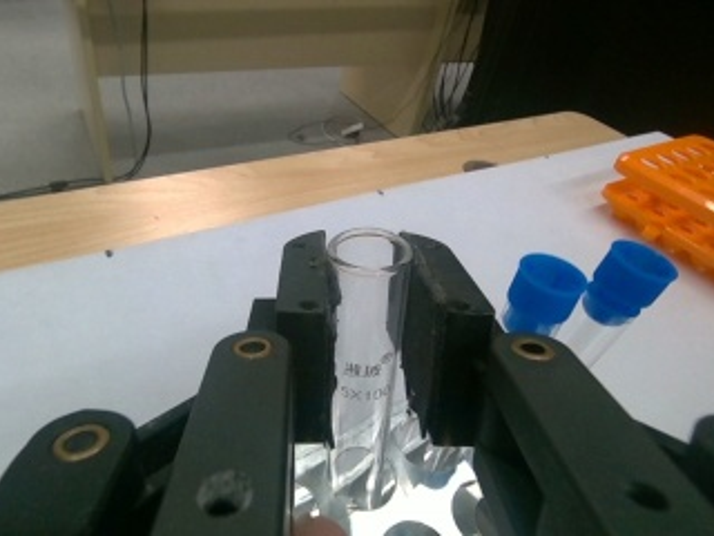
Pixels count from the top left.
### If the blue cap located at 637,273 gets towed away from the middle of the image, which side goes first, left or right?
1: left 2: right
2

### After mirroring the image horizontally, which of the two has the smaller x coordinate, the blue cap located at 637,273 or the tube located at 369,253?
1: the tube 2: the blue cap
2

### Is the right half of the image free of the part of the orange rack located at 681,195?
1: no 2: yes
1

